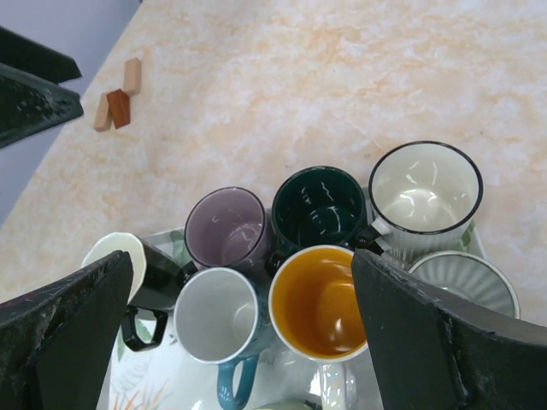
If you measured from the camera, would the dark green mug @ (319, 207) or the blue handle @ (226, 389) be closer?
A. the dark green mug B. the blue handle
B
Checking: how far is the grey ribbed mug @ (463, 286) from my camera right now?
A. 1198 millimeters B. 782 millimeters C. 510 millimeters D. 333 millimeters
D
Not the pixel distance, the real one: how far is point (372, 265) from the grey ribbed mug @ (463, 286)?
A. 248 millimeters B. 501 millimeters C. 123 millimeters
A
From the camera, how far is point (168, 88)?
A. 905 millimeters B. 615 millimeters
B
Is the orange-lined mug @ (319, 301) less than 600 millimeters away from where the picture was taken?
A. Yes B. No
A
